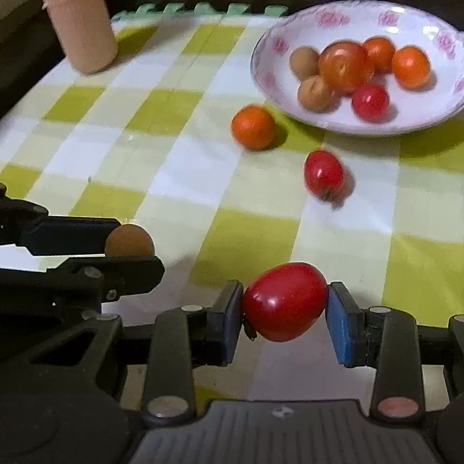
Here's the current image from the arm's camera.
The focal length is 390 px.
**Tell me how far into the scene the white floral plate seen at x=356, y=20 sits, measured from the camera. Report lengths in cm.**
34.3 centimetres

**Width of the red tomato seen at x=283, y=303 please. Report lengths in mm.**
31 millimetres

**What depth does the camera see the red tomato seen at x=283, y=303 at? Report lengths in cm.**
13.2 centimetres

